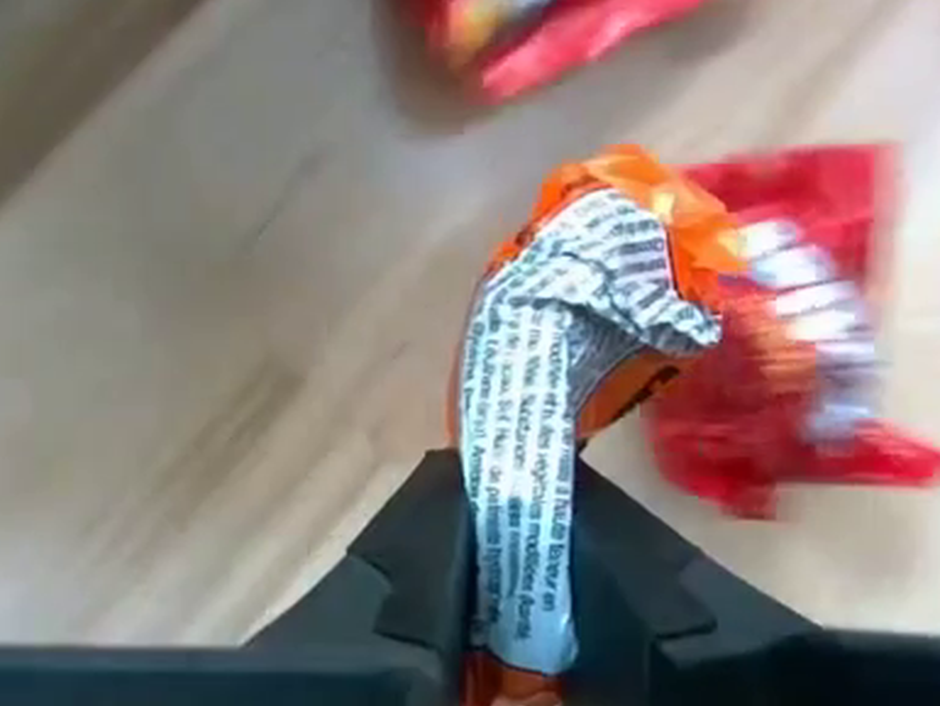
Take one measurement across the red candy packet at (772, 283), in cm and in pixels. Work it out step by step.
True size ≈ 6.1 cm
Edge pixels: (748, 160), (811, 479)
Size in pixels = √((811 − 748)² + (479 − 160)²) = 325 px
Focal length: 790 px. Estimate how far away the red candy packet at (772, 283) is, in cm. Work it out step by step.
Distance = focal length × true size ÷ size in pixels = 790 × 6.1 ÷ 325 = 14.8 cm
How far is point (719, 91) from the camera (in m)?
0.155
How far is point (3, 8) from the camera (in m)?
0.126
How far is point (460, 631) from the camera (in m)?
0.075
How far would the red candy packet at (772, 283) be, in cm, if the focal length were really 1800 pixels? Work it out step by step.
Distance = focal length × true size ÷ size in pixels = 1800 × 6.1 ÷ 325 = 33.8 cm
